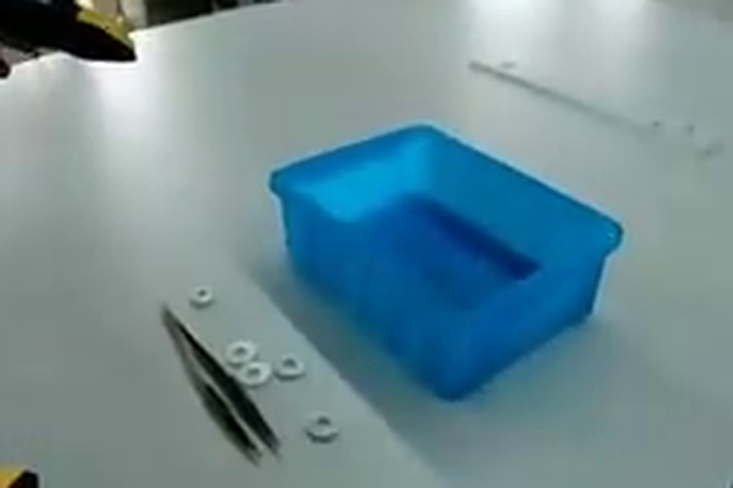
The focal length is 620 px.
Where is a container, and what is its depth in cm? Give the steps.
Pixel: (454, 252)
Opposite edges: (273, 173), (564, 328)
Size in pixels = sqrt((564 - 273)**2 + (328 - 173)**2) = 330 px
Real size ~ 18.3 cm
Distance = focal length * real size / size in pixels = 620 * 18.3 / 330 = 34.4 cm
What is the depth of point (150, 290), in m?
0.34
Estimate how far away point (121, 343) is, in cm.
30.1
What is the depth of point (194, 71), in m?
0.69
